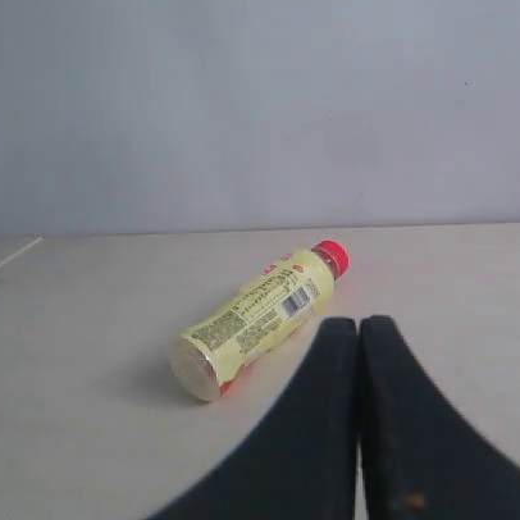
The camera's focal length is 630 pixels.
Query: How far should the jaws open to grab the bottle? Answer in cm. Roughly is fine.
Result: 6
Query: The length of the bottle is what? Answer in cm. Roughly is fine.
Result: 20
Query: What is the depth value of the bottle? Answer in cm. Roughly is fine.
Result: 56
